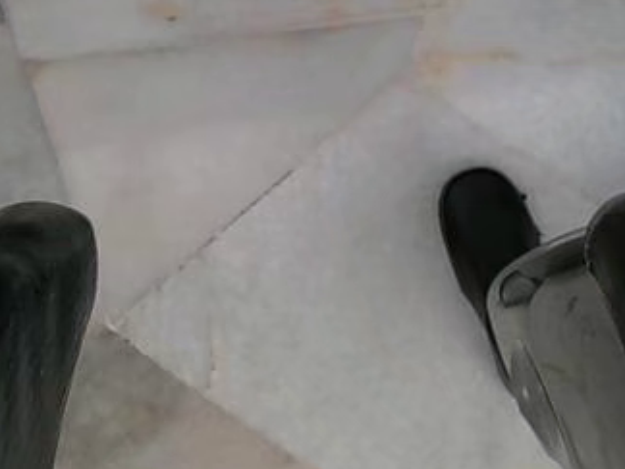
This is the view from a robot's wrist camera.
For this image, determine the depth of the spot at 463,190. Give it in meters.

0.615

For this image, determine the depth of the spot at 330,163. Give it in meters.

0.641

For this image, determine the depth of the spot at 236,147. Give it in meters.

0.649

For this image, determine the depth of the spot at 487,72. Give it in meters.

0.619

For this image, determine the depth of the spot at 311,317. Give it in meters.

0.659

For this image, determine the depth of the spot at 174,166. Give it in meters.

0.658

